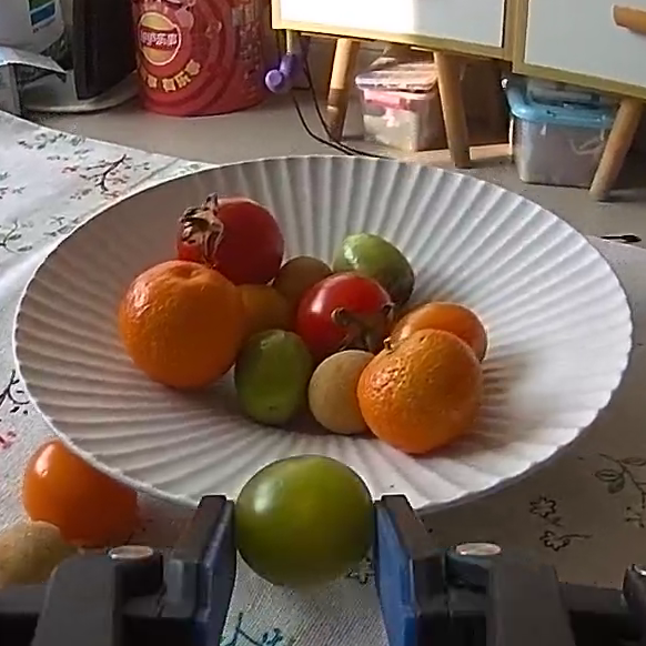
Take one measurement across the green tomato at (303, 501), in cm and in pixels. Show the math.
Actual span: about 2.2 cm
Opposite edges: (303, 455), (303, 586)
Span in pixels = 586 - 455 = 131 px
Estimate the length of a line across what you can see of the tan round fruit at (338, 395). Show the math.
Actual span: about 2.6 cm
Opposite edges: (335, 433), (343, 350)
Span in pixels = sqrt((343 - 335)^2 + (433 - 350)^2) = 83 px
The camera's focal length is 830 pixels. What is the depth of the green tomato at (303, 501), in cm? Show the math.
Depth = focal length * actual span / span in pixels = 830 * 2.2 / 131 = 13.9 cm
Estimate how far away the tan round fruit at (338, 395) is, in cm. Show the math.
Depth = focal length * actual span / span in pixels = 830 * 2.6 / 83 = 26.0 cm
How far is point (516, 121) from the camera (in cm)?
121.9
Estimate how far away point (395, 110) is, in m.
1.268
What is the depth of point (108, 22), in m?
1.401
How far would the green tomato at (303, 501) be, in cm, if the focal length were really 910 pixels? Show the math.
Depth = focal length * actual span / span in pixels = 910 * 2.2 / 131 = 15.3 cm
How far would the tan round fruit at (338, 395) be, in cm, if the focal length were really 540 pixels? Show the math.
Depth = focal length * actual span / span in pixels = 540 * 2.6 / 83 = 16.9 cm
